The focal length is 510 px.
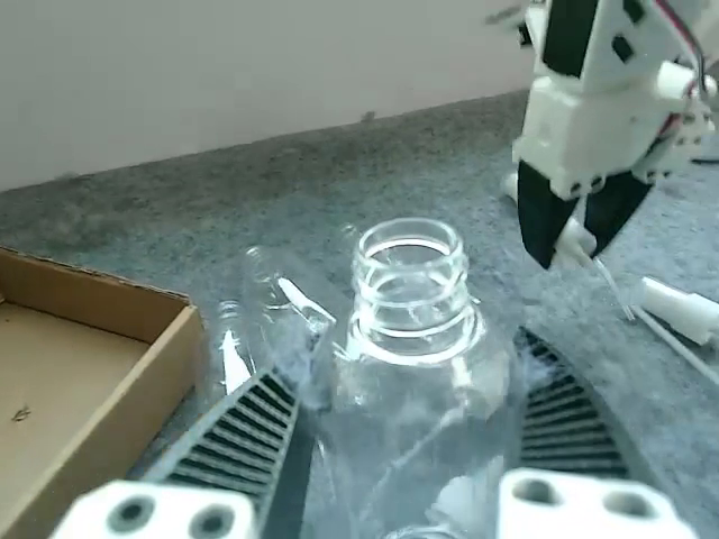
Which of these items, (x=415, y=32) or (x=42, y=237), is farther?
(x=415, y=32)

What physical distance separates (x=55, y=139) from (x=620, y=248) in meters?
0.439

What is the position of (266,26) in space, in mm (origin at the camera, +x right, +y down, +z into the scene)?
(-74, -195, 414)

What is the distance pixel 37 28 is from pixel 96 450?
30.1 cm

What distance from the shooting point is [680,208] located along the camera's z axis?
0.431 m

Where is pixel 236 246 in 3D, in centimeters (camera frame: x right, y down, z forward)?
(-9.0, -1.5, 37.4)

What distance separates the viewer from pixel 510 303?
1.070ft

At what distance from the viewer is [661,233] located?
1.305ft

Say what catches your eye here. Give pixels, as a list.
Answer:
- clear bottle (410, 292)

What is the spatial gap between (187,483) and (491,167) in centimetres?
44.5

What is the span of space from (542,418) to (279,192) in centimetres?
37.0

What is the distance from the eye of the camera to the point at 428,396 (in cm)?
11.0

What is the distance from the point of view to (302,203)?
42.5cm

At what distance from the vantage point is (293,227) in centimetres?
39.6

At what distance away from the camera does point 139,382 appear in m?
0.222

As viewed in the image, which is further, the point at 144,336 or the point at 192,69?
the point at 192,69

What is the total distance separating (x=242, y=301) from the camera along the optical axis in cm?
32.4

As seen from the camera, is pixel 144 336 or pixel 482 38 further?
pixel 482 38
